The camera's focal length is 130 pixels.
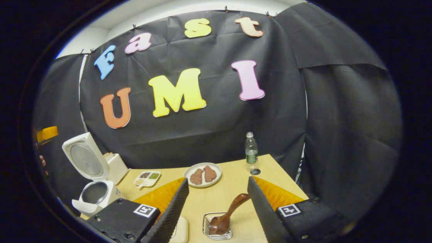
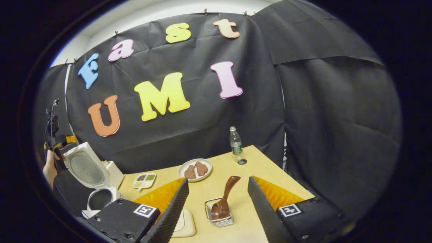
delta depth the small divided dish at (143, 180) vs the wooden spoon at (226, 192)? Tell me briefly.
Depth difference is 30.7 cm.
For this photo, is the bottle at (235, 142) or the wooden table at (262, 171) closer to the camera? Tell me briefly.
That would be the wooden table.
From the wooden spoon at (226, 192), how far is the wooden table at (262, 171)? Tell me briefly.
31.8 cm or so.
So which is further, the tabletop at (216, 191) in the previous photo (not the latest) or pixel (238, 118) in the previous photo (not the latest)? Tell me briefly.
Pixel (238, 118) in the previous photo (not the latest), by depth.
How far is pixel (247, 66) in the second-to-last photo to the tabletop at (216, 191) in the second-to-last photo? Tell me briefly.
Straight line: 84.3 cm.
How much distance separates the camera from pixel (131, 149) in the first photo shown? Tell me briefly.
Its depth is about 75.2 cm.
